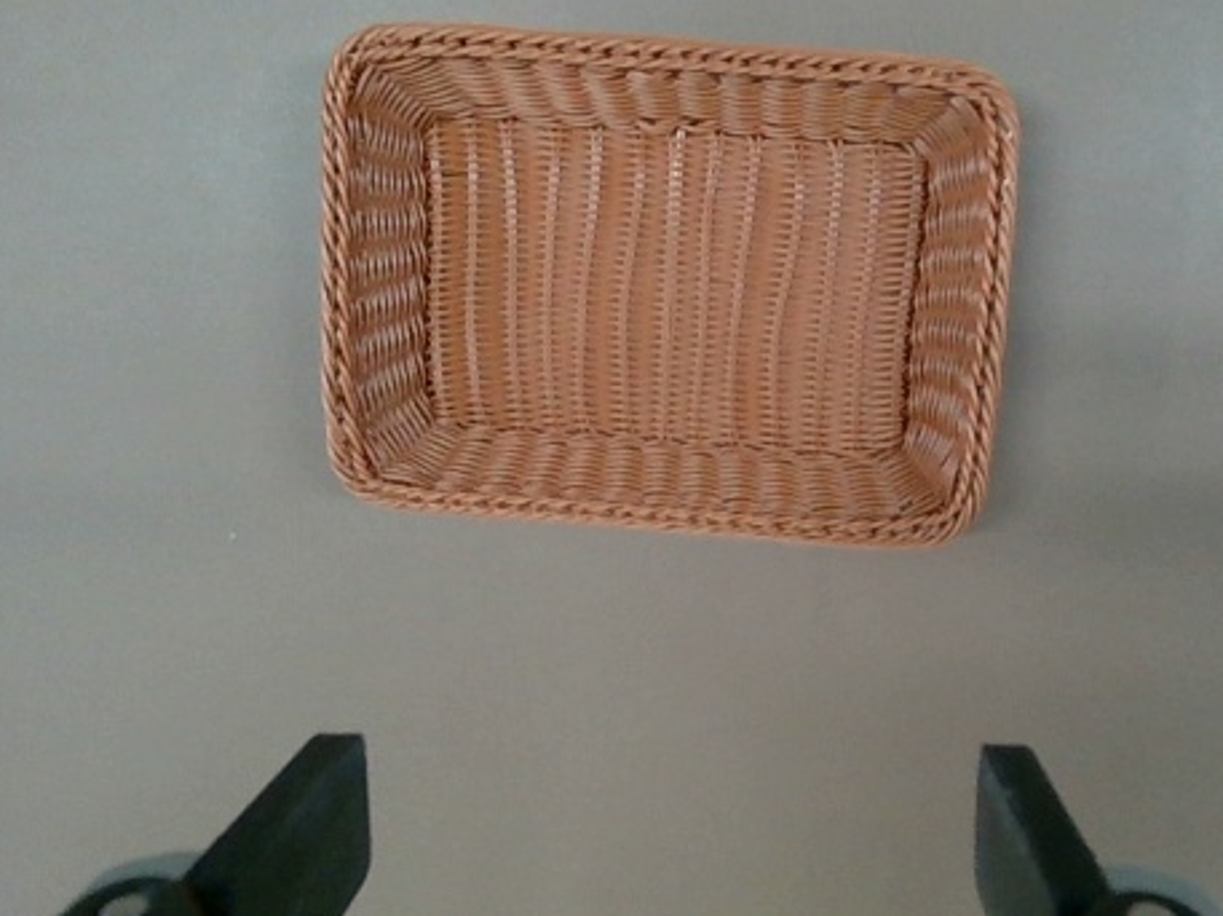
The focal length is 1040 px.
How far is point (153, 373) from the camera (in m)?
0.597
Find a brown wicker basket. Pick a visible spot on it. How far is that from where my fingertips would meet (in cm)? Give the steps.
Where the fingertips would meet: pixel (673, 800), depth ≈ 16.4 cm
Brown wicker basket: pixel (656, 282), depth ≈ 58.2 cm
Forward = object depth - fingertip depth = 58.2 - 16.4 = 41.8 cm
Right of the fingertips ≈ -3.6 cm
Down from the fingertips ≈ -13.2 cm
Straight-line distance = √(forward² + right² + down²) = √(41.8² + (-3.6)² + (-13.2)²) = 44.0 cm
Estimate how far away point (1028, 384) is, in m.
0.585
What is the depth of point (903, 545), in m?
0.541
